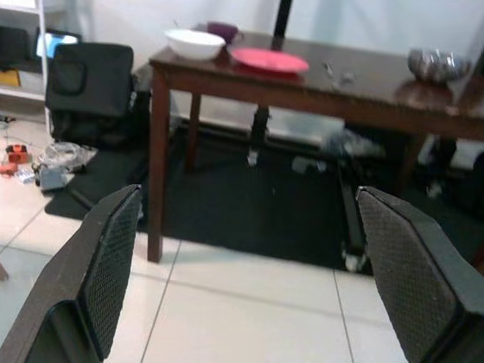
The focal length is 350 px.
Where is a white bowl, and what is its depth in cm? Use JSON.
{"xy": [194, 43], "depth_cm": 83.7}
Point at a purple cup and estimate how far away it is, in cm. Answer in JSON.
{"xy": [224, 32], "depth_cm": 96.6}
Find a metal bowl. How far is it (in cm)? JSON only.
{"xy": [436, 61], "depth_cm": 89.4}
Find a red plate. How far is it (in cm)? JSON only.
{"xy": [268, 59], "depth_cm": 93.4}
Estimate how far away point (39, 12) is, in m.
1.531
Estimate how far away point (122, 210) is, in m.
0.094
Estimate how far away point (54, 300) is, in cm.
6.5
